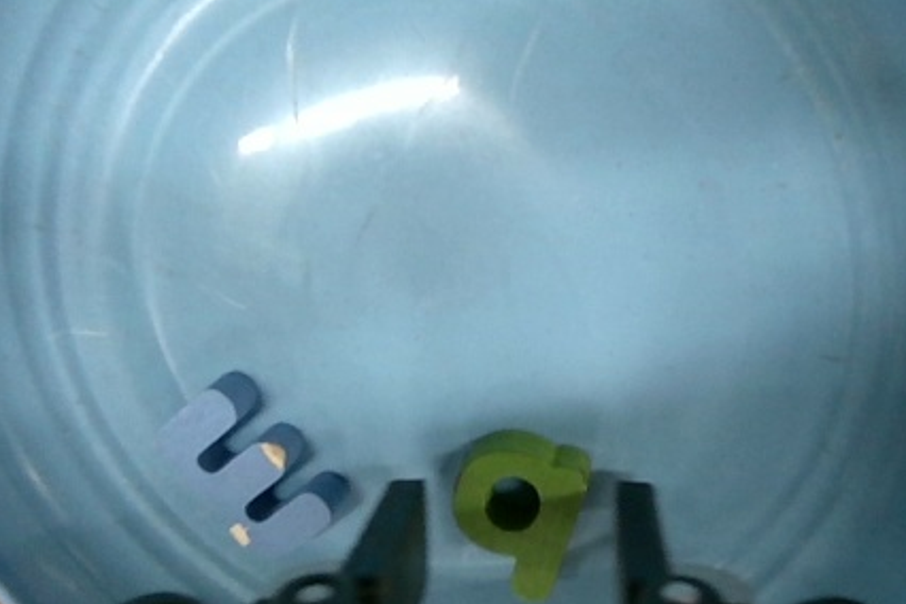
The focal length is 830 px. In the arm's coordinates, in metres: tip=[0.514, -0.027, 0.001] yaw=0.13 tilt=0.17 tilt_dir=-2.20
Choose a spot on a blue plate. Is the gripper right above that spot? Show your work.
Blue plate: pixel (464, 84)
Where the gripper would land: (516, 558)
Gap right in the image ≈ -0.007 m
Gap up in the image ≈ 0.093 m
Image right, in the arm's axes = (cos(yaw), sin(yaw)) = (cos(0.13), sin(0.13)) = (0.992, 0.130)
Image up, in the arm's axes = (-sin(yaw), cos(yaw)) = (-0.130, 0.992)
Move = gap right × image right + gap up × image up = -0.007 × (0.992, 0.130) + 0.093 × (-0.130, 0.992) = (-0.019, 0.091) m
Goal = tip + move = (0.514, -0.027) + (-0.019, 0.091) = (0.495, 0.064) m
Distance to move = √((-0.019)² + 0.091²) = 0.093 m
Lined up (within 0.02 m)? 0.093 ≥ 0.02, so no
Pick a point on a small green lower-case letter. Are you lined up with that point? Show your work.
Small green lower-case letter: pixel (522, 481)
Where the gripper would land: (516, 558)
Gap right in the image ≈ 0.001 m
Gap up in the image ≈ 0.017 m
Image right, in the arm's axes = (cos(yaw), sin(yaw)) = (cos(0.13), sin(0.13)) = (0.992, 0.130)
Image up, in the arm's axes = (-sin(yaw), cos(yaw)) = (-0.130, 0.992)
Move = gap right × image right + gap up × image up = 0.001 × (0.992, 0.130) + 0.017 × (-0.130, 0.992) = (-0.001, 0.017) m
Goal = tip + move = (0.514, -0.027) + (-0.001, 0.017) = (0.513, -0.010) m
Distance to move = √((-0.001)² + 0.017²) = 0.017 m
Lined up (within 0.02 m)? 0.017 < 0.02, so yes
